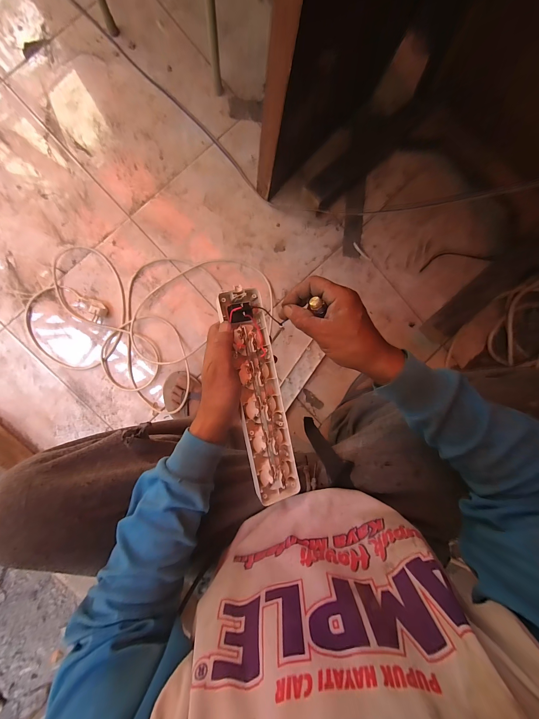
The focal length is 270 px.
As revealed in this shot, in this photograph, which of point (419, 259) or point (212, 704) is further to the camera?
point (419, 259)

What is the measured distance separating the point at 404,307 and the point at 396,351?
519 mm

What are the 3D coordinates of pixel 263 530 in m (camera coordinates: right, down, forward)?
(-0.009, 0.225, 0.349)

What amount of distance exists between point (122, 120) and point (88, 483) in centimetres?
81.4

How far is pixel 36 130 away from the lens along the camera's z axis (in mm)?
626

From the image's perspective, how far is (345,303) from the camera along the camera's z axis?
0.277 meters

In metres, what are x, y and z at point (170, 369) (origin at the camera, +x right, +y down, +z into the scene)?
(-0.252, 0.026, 0.676)

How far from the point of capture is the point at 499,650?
0.192 m

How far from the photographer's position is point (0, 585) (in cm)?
67.3

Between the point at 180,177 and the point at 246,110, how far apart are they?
0.241 metres

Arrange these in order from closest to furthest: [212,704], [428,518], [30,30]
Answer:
[212,704] < [428,518] < [30,30]

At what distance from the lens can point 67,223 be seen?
25.46 inches

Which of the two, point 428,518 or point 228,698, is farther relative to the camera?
point 428,518

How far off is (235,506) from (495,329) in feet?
2.751

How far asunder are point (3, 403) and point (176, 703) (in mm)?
757

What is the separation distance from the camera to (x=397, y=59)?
2.284 ft

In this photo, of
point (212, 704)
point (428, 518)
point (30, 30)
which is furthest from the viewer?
point (30, 30)

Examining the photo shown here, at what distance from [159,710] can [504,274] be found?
0.855 metres

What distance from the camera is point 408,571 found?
25.2 cm

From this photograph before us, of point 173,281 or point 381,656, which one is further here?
point 173,281

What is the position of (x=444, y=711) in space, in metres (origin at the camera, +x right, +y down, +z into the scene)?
(0.108, 0.217, 0.163)

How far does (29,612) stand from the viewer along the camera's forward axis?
683 mm

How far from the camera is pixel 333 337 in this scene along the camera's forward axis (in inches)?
11.16
